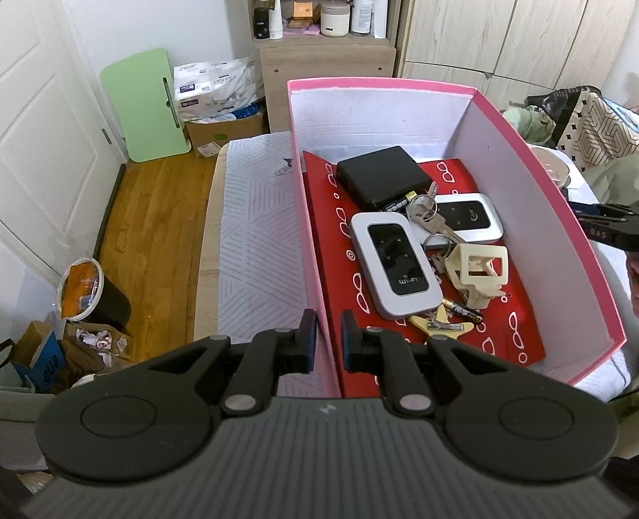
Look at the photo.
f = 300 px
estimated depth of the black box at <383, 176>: 11.2 inches.
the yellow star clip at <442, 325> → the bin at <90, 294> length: 39.6 inches.
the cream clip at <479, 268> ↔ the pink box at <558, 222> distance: 3.3 inches.
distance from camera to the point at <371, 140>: 12.3 inches.
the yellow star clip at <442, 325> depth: 8.2 inches.
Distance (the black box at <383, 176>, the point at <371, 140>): 2.1 inches.
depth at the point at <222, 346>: 3.2 inches.
